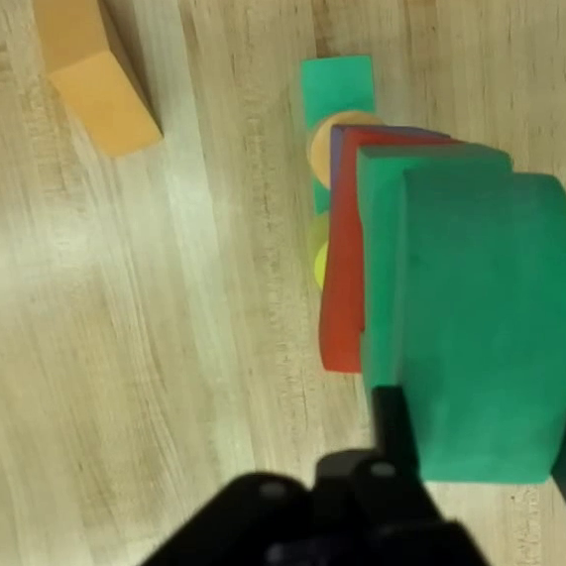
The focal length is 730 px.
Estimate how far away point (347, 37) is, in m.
0.467
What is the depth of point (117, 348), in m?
0.510
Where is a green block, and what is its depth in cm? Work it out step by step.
Position in the image: (489, 254)
Endpoints: (481, 480), (492, 172)
Apparent span = sqrt((492 - 481)^2 + (480 - 172)^2) = 308 px
Actual span: about 7.3 cm
Distance = focal length * actual span / apparent span = 730 * 7.3 / 308 = 17.3 cm
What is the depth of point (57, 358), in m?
0.509
